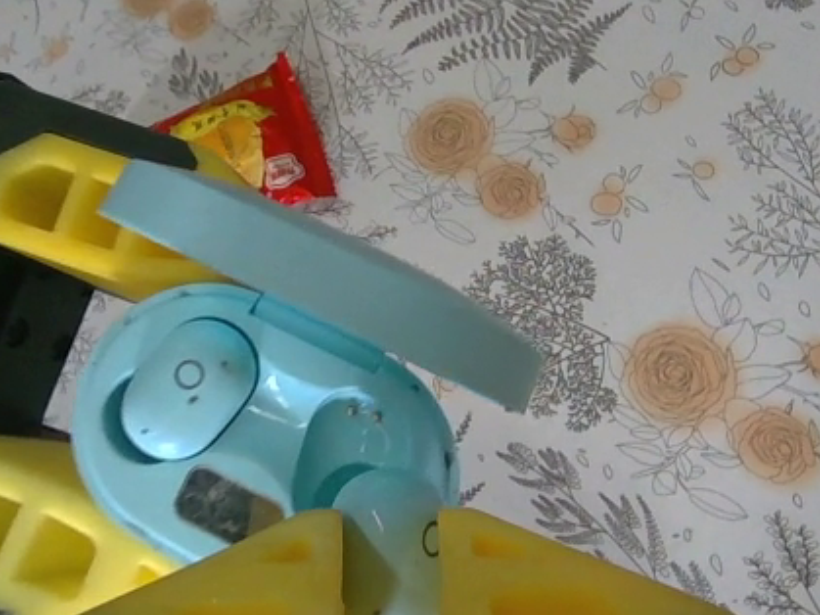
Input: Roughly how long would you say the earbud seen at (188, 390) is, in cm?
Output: I make the earbud seen at (188, 390) about 2.2 cm.
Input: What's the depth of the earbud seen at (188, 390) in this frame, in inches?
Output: About 4.2 in.
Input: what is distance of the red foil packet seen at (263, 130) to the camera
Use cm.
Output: Approximately 37.1 cm.
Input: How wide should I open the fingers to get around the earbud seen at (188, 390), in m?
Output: 0.015 m wide.
